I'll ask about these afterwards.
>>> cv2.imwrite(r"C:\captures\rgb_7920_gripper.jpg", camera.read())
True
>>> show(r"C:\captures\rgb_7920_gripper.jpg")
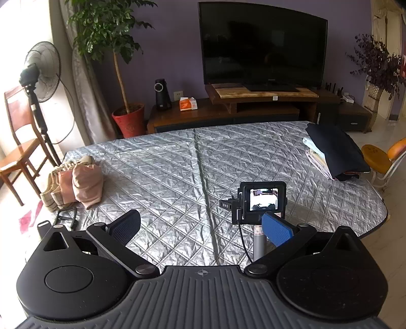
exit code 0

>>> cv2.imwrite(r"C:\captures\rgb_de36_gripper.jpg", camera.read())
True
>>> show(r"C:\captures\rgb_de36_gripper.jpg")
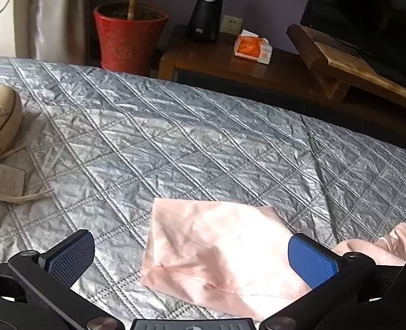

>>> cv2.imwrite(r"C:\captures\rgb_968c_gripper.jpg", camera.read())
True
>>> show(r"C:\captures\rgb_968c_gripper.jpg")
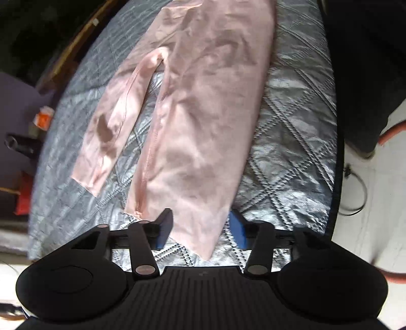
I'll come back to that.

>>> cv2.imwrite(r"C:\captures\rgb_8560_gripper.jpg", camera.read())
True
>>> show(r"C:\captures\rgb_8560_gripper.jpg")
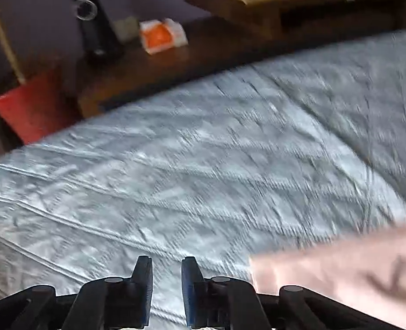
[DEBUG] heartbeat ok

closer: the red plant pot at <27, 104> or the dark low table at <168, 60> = red plant pot
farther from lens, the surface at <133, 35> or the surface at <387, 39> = surface at <133, 35>
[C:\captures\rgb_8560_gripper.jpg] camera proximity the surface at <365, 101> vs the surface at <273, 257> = surface at <273, 257>
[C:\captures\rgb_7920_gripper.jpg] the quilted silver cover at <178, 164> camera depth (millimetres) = 606
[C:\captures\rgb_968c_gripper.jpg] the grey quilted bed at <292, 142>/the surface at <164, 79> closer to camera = grey quilted bed at <292, 142>
